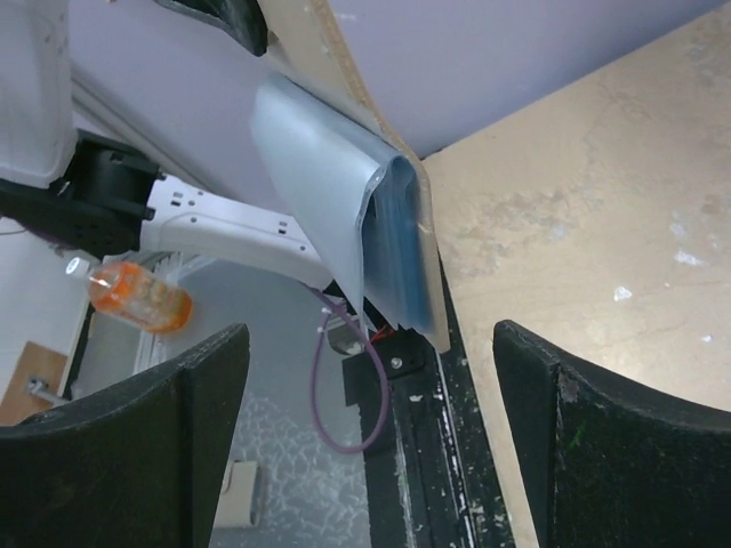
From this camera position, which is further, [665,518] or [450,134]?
[450,134]

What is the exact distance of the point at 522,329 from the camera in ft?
0.425

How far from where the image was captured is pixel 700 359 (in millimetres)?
408

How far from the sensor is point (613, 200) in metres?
0.525

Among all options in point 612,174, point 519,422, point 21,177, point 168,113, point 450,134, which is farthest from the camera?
point 450,134

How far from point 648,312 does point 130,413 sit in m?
0.491

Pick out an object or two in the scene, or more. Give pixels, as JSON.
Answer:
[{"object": "holder", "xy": [331, 171]}]

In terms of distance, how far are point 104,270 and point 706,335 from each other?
32.85 inches

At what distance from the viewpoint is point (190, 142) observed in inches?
27.67

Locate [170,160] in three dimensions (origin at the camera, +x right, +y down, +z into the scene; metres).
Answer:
(-0.320, -0.190, 0.706)

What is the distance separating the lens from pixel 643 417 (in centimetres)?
6.9

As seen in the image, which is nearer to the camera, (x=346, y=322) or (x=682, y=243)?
(x=682, y=243)

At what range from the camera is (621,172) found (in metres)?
0.537

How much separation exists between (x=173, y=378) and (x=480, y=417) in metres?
0.445

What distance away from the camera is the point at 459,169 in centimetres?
67.8

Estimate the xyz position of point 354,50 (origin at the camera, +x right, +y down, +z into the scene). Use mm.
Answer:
(-25, -316, 614)

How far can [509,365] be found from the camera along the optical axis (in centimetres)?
13.3

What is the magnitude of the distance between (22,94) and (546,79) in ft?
2.087
